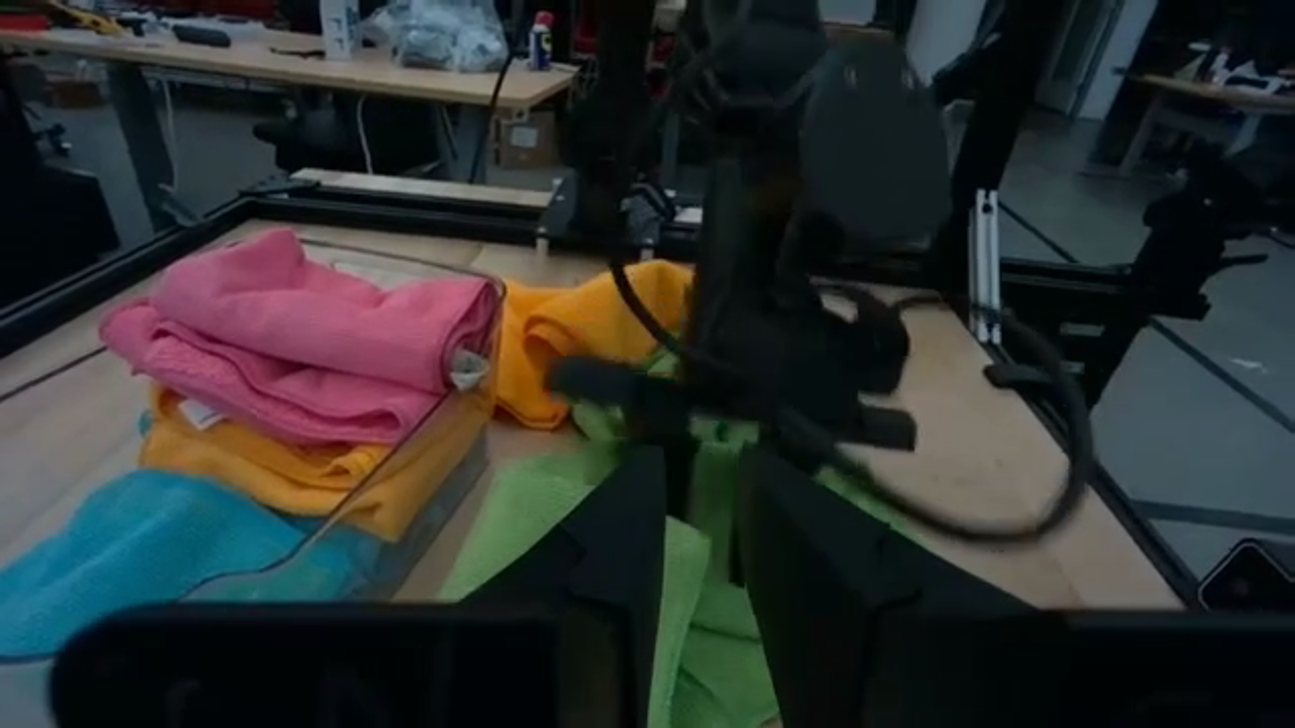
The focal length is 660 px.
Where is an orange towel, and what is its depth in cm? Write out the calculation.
Pixel: (253, 464)
Edge pixels: (144, 466), (452, 468)
Span in the image = √((452 - 144)² + (468 - 466)²) = 308 px
Physical span ≈ 13.9 cm
Distance = focal length × physical span / span in the image = 660 × 13.9 / 308 = 29.8 cm
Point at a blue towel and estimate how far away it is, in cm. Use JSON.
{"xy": [164, 532], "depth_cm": 25.8}
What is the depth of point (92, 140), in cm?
284.8
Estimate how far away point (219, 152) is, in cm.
270.7
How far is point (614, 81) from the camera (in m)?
0.573
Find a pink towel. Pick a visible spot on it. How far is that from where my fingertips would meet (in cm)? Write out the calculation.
Where the fingertips would meet: at (713, 484), depth ≈ 11.0 cm
Pink towel: at (268, 302), depth ≈ 29.8 cm
Forward = object depth - fingertip depth = 29.8 - 11.0 = 18.8 cm
Right of the fingertips ≈ -18.6 cm
Down from the fingertips ≈ -5.0 cm
Straight-line distance = √(forward² + right² + down²) = √(18.8² + (-18.6)² + (-5.0)²) = 26.9 cm
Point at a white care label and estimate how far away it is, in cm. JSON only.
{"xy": [199, 415], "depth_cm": 30.1}
